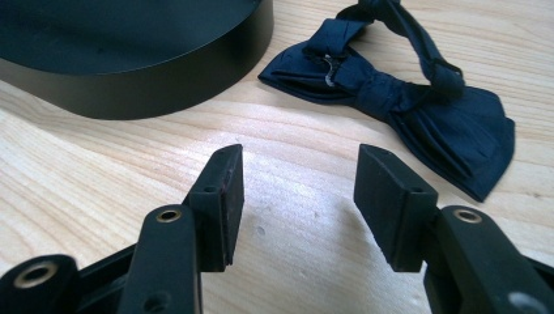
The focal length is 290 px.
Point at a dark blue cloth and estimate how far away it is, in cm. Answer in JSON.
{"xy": [448, 121], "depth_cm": 12.0}
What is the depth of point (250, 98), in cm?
14.9
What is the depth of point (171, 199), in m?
0.120
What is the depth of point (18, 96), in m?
0.156
